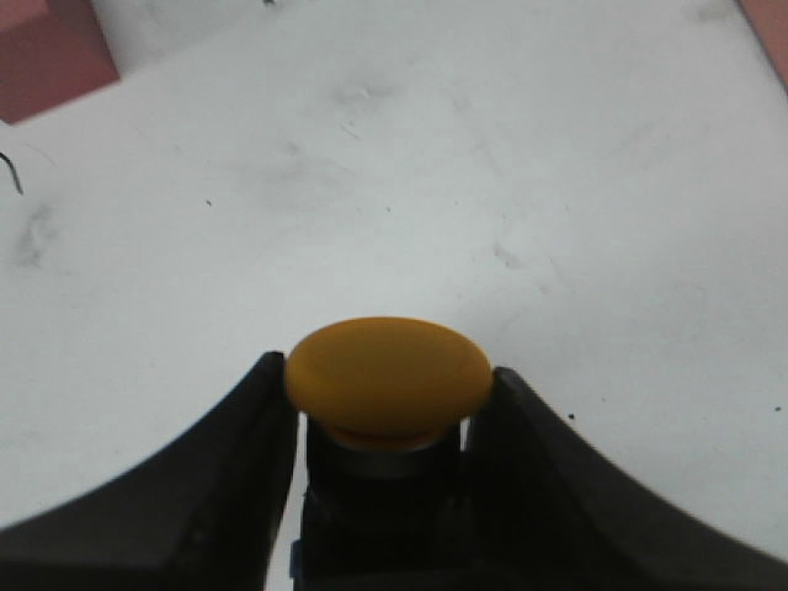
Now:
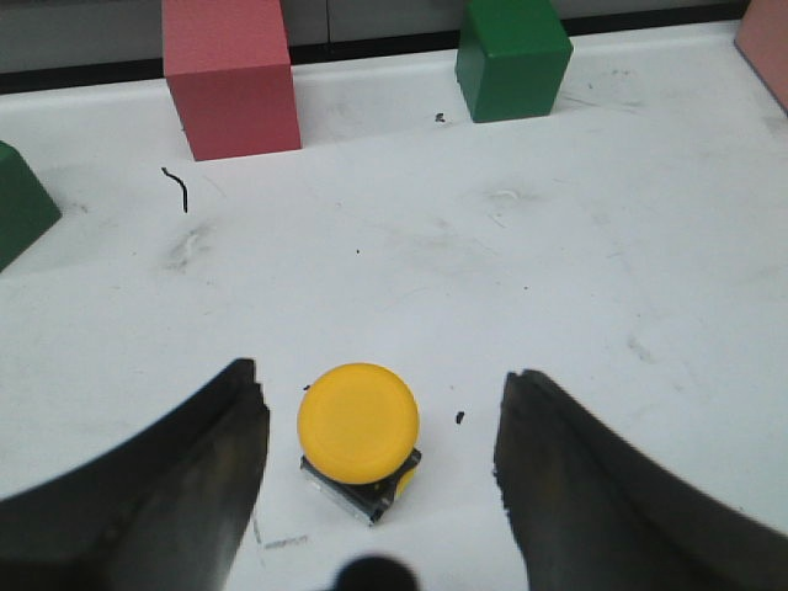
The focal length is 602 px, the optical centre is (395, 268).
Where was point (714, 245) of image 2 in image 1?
[589, 111]
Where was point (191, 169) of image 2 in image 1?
[9, 136]
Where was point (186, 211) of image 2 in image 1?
[21, 192]
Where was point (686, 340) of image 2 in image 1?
[553, 234]
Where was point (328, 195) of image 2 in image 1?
[163, 138]
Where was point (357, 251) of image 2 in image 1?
[208, 203]
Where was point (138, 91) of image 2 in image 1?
out of view
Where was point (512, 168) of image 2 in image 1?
[362, 54]
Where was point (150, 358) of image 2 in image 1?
[35, 362]
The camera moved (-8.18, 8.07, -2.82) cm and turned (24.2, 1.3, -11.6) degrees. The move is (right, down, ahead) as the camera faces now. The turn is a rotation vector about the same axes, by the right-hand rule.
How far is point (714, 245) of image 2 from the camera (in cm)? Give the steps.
Same point in image 1: (589, 111)
Lens distortion: small
Without the rotation = (589, 111) rotated by (-24.2, -1.3, 11.6) degrees = (574, 409)
Parallax in y = 409 - 245 = 164 px
Pixels from centre = 409 - 268 = 141 px
Depth = (focal length · move down - pixels from centre · move ahead) / parallax = (602 · 8.07 - 141 · (-2.82)) / 164 = (4858.14 - (-397.62)) / 164 = 5255.76 / 164 = 32.0 cm
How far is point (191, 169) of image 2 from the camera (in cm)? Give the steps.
Same point in image 1: (9, 136)
Lens distortion: small
Without the rotation = (9, 136) rotated by (-24.2, -1.3, 11.6) degrees = (9, 316)
Parallax in x = 9 - 191 = -182 px
Pixels from centre = 9 - 395 = -386 px
Depth = (focal length · move right - pixels from centre · move ahead) / parallax = (602 · (-8.18) - (-386) · (-2.82)) / (-182) = (-4924.36 - 1088.52) / (-182) = -6012.88 / (-182) = 33.0 cm
